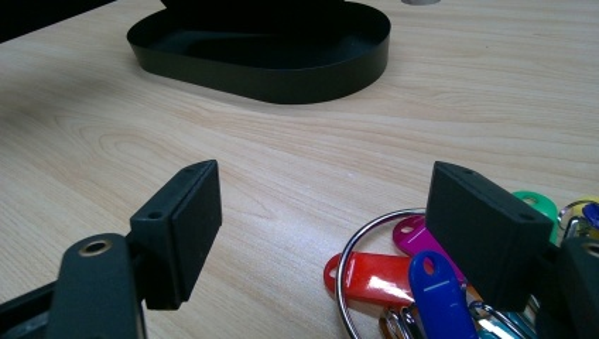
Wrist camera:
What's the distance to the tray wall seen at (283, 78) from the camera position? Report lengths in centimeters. 23.4 cm.
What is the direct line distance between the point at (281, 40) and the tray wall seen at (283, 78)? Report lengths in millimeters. 136 mm.
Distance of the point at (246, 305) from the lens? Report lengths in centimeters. 13.6 cm.
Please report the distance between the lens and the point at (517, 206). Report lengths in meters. 0.070 m.
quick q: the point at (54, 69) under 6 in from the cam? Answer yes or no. No.
